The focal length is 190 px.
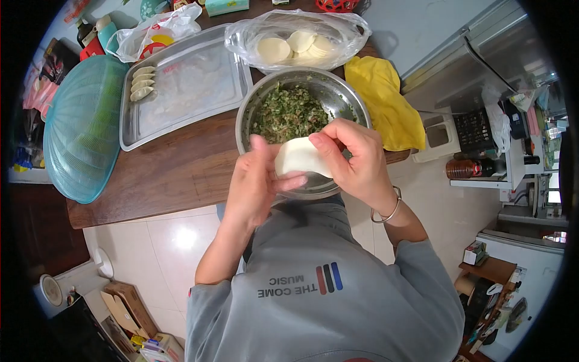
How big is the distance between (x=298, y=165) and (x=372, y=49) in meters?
0.44

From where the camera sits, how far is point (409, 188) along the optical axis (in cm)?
119.9

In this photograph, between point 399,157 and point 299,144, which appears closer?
point 299,144

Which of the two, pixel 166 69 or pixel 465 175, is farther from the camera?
pixel 465 175

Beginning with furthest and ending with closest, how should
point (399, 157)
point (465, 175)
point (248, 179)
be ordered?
1. point (465, 175)
2. point (399, 157)
3. point (248, 179)

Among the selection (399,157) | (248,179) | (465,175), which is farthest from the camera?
(465,175)

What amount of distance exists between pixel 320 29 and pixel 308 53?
0.07 metres

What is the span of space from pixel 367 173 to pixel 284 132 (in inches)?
7.32

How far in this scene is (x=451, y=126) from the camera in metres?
0.77

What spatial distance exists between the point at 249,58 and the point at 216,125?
152 mm

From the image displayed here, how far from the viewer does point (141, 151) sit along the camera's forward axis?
33.0 centimetres

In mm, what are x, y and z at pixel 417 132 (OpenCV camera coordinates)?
(293, -97, 353)

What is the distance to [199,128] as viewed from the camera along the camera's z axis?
0.35m

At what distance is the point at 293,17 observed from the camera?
0.915 ft

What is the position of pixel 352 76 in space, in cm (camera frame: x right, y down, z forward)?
(13.5, -21.7, 36.0)

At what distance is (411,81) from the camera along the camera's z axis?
0.34m

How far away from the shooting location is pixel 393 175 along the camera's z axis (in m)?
1.20

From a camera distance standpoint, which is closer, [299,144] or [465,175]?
[299,144]

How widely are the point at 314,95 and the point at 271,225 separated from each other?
0.33m

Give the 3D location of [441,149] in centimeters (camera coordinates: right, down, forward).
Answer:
(96.0, -15.5, 90.0)

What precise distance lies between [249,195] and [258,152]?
2.07 inches

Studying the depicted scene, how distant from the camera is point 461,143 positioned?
702mm

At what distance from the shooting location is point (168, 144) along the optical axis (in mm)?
342
